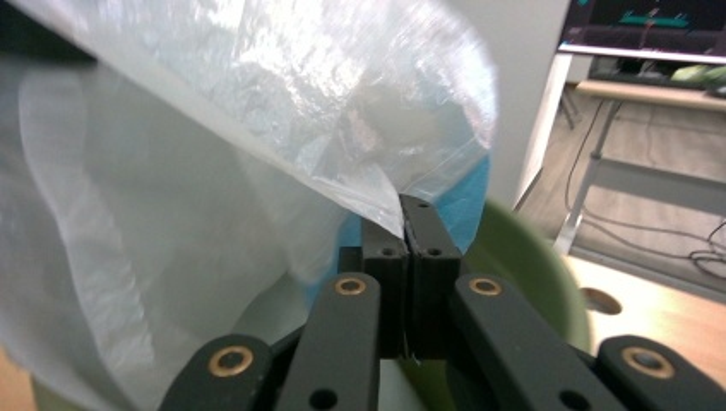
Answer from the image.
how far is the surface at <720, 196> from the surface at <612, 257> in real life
0.45 metres
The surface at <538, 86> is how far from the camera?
1.59 metres
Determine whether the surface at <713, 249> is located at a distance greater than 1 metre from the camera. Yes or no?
yes
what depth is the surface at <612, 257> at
1.64 metres
